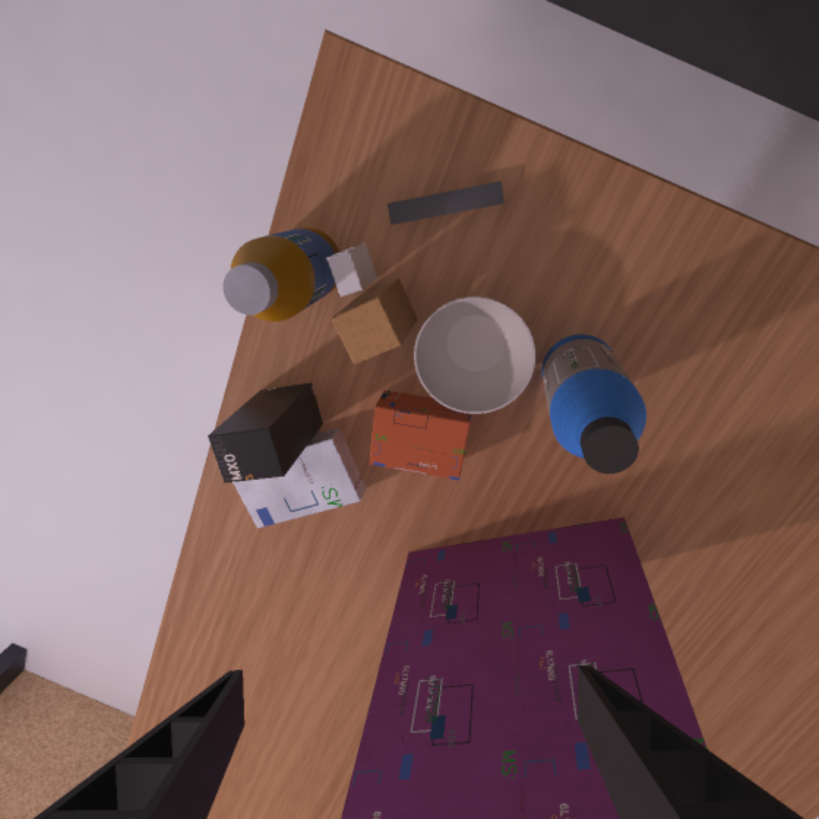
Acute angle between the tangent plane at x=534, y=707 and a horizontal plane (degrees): 90°
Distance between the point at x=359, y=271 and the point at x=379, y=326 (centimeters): 5.1 cm
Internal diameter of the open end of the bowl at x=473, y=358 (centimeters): 8.6 cm
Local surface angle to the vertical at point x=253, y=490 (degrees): 90°
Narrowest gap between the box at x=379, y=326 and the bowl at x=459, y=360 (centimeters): 0.7 cm
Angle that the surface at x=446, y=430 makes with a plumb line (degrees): 90°
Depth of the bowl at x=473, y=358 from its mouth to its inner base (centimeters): 3.8 cm
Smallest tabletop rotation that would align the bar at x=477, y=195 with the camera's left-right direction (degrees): 11°
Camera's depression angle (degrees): 66°
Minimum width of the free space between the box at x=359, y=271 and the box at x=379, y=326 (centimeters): 0.6 cm
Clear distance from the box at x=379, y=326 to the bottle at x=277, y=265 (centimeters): 1.9 cm
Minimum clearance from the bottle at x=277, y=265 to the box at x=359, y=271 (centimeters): 0.5 cm
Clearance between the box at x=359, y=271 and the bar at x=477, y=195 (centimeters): 2.6 cm
